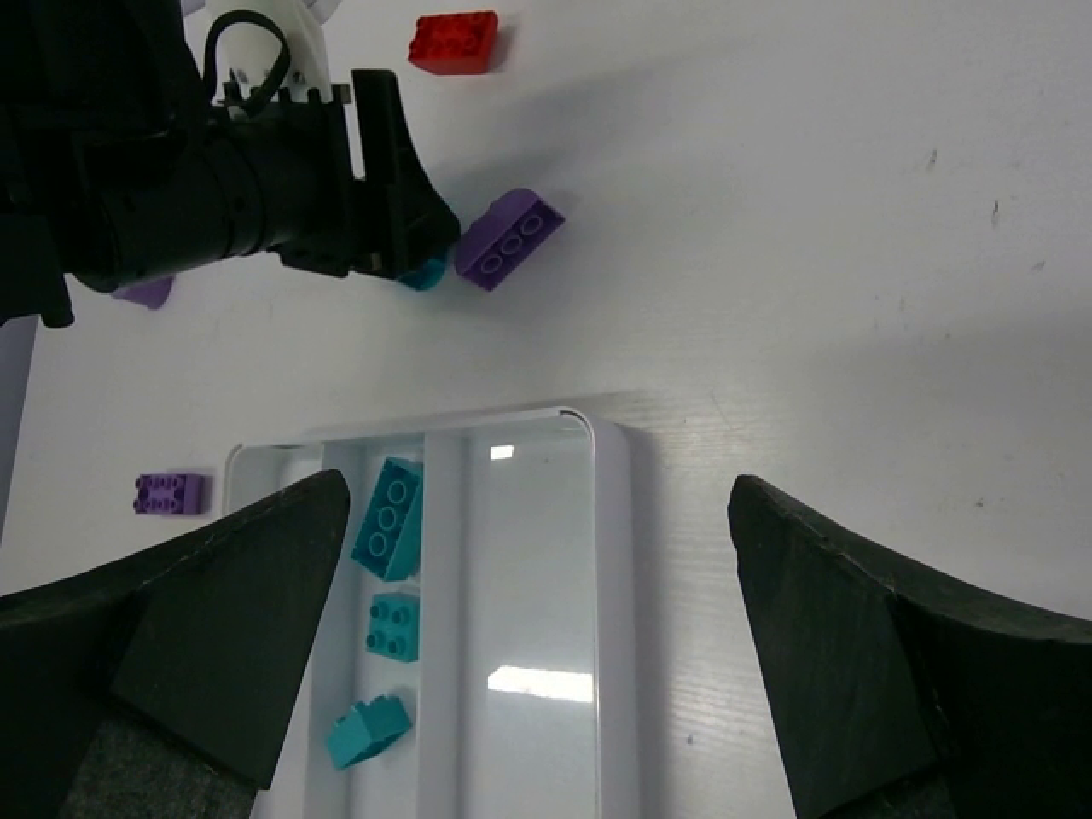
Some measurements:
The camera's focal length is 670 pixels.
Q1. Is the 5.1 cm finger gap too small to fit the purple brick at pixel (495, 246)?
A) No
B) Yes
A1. A)

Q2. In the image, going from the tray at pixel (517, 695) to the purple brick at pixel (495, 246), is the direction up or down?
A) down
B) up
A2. B)

